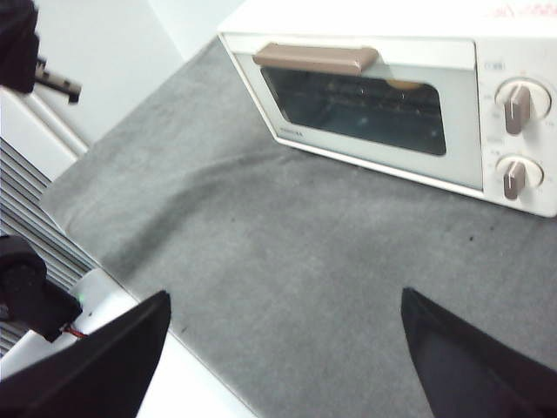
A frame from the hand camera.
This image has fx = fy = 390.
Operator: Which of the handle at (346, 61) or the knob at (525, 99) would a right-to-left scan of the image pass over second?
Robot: the handle
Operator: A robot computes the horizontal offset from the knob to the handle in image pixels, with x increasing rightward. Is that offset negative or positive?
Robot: negative
